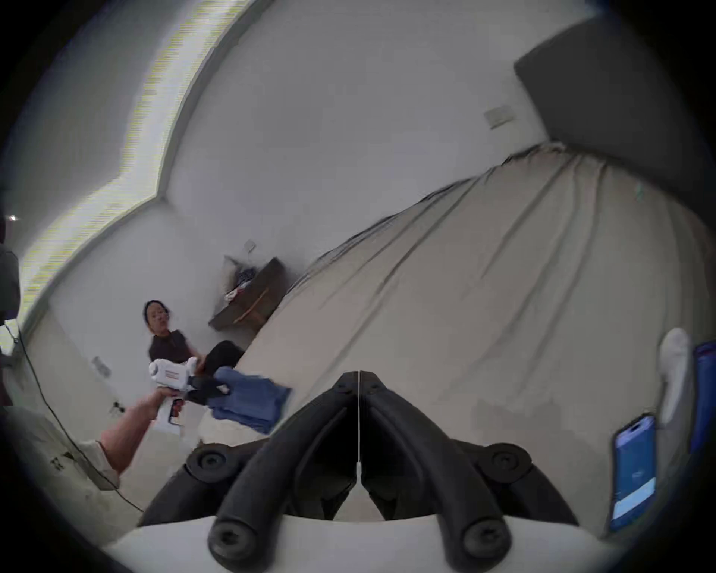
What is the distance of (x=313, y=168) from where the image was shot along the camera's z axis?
1247mm

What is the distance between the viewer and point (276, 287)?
1854 mm

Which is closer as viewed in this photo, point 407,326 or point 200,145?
point 407,326

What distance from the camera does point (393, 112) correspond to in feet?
2.99

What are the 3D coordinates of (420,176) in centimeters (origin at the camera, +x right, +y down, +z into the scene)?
(37.3, -65.5, 111.4)

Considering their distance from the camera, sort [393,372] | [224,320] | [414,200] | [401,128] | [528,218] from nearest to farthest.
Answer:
[393,372] < [528,218] < [401,128] < [414,200] < [224,320]

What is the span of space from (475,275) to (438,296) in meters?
0.11

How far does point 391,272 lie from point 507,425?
60.7 centimetres

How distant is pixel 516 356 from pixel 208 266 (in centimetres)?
270.0

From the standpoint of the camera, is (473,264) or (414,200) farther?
(414,200)

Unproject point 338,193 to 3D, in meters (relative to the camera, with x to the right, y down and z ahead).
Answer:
(-0.130, -0.622, 1.325)

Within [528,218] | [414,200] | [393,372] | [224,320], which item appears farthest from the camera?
[224,320]

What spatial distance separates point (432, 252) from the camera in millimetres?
680

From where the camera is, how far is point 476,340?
0.35 meters

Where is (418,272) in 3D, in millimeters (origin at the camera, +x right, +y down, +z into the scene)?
(191, -47, 652)

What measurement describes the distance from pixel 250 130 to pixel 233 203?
0.68 metres

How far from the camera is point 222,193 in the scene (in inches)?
60.01

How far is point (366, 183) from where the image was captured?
1235mm

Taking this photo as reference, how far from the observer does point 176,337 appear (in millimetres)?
1121

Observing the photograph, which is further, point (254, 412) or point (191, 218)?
point (191, 218)

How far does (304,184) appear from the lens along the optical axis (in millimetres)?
1335

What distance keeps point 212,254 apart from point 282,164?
58.50 inches

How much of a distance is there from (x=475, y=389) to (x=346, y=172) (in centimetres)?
131.6
